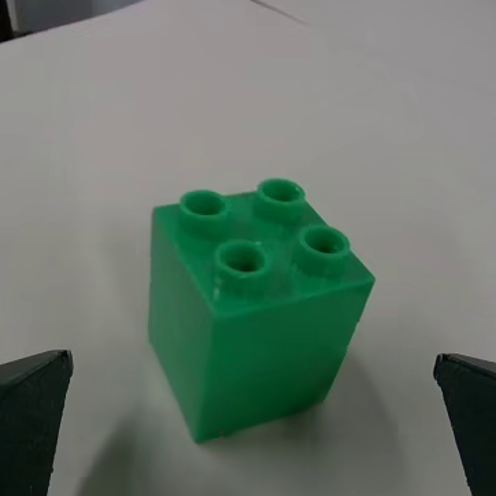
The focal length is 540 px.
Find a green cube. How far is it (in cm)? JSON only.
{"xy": [256, 311], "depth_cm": 9.1}
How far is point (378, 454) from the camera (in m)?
0.115
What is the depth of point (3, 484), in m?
0.069
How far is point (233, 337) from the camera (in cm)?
9.3
